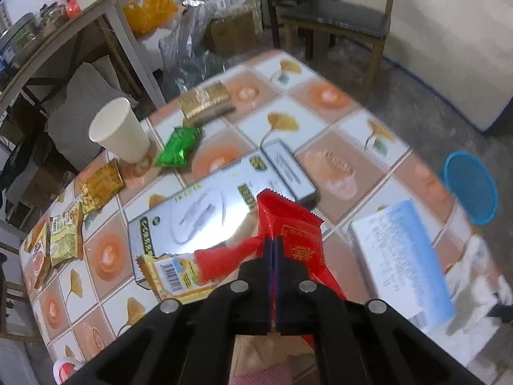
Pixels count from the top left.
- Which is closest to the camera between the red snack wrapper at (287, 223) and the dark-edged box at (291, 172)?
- The red snack wrapper, it seems.
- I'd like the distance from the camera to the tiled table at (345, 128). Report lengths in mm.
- Looks like 280 mm.
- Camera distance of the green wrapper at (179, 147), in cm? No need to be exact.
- Roughly 26 cm.
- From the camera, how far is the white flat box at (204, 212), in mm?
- Somewhere near 211 mm.
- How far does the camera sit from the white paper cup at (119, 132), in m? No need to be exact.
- The depth is 0.22 m.
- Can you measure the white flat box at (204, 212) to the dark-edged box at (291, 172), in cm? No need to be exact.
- Approximately 10 cm.
